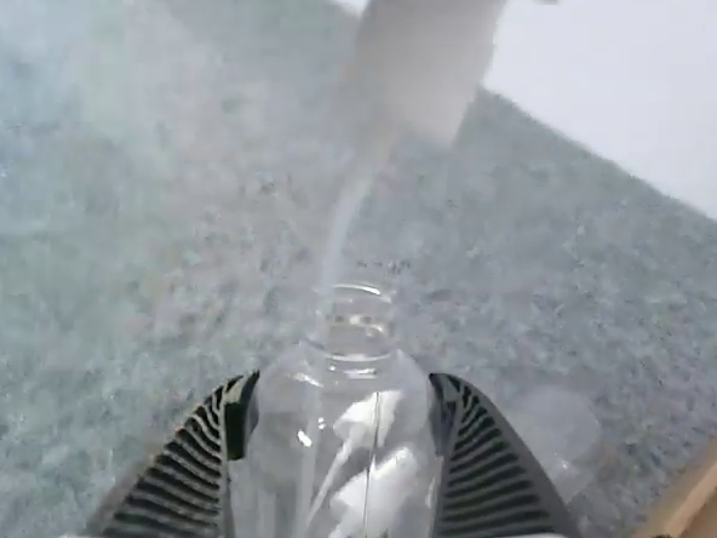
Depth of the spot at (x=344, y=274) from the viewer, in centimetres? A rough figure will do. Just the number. 29
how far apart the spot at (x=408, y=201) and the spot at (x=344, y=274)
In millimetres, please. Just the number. 74
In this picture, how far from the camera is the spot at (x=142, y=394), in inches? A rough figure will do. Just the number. 9
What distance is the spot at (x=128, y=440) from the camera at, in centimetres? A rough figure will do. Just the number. 23
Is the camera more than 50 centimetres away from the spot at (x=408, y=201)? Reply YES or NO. NO
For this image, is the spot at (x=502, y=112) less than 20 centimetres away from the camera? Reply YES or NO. NO
